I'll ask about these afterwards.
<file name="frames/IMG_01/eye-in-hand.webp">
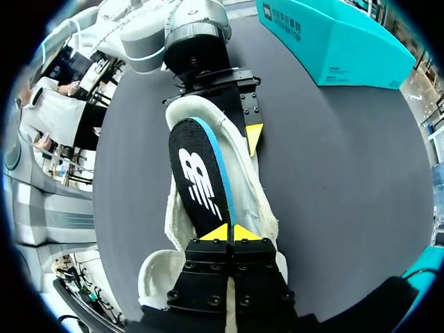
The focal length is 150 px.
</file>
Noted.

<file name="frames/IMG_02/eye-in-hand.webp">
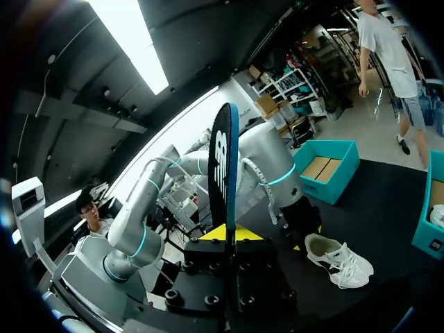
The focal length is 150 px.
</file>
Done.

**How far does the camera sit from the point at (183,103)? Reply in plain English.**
About 426.2 centimeters.

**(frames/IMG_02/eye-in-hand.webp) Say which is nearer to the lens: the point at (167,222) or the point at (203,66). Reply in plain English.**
The point at (167,222) is the nearer one.

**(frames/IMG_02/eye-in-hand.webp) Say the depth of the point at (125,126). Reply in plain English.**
About 281.3 centimeters from the camera.

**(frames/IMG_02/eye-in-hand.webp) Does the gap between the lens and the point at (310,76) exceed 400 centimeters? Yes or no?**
no

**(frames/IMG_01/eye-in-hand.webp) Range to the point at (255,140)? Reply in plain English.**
Roughly 16.3 centimeters from the viewpoint.

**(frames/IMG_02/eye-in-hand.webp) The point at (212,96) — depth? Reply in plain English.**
Somewhere near 448.2 centimeters.

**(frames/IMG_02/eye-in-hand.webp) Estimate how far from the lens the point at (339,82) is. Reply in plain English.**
Estimated at 341.0 centimeters.

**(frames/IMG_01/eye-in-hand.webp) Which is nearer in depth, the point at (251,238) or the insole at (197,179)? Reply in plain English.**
The point at (251,238) is nearer the lens.

